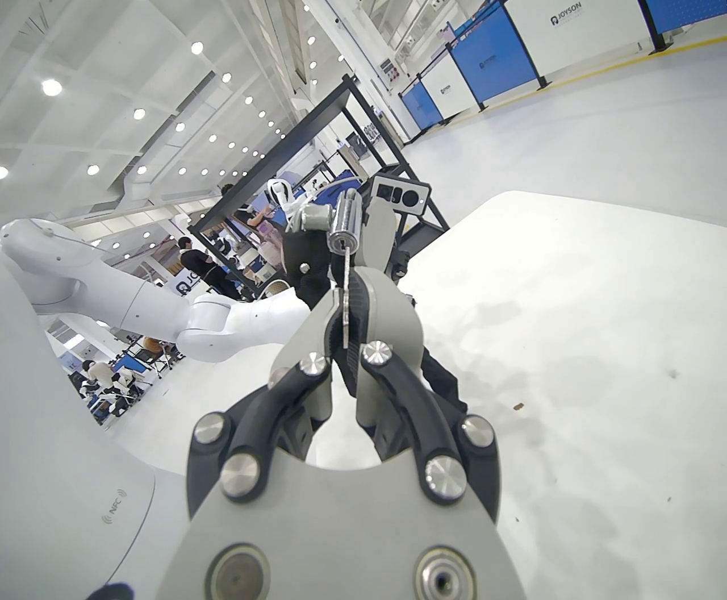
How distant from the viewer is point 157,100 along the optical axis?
4120 millimetres

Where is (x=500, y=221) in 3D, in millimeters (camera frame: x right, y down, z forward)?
(320, -143, 563)

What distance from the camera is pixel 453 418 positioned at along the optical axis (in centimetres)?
7.6

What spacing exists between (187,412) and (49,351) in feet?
10.176

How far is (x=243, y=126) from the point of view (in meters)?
6.117

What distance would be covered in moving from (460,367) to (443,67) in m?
5.895

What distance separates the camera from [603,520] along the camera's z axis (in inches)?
6.99

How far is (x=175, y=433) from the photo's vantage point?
2579mm

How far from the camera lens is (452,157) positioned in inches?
148.79

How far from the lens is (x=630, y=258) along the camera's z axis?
309 mm

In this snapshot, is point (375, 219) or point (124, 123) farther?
point (124, 123)

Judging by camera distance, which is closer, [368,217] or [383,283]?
[383,283]

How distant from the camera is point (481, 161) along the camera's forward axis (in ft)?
9.723

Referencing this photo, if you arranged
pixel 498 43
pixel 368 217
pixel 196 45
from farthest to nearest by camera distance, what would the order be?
pixel 196 45
pixel 498 43
pixel 368 217

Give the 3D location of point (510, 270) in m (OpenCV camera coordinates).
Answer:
(0.269, -0.031, 0.442)

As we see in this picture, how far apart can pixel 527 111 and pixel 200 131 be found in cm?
603.3

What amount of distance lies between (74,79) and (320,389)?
489.6cm

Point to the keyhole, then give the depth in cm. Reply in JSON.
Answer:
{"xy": [339, 246], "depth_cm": 15.9}
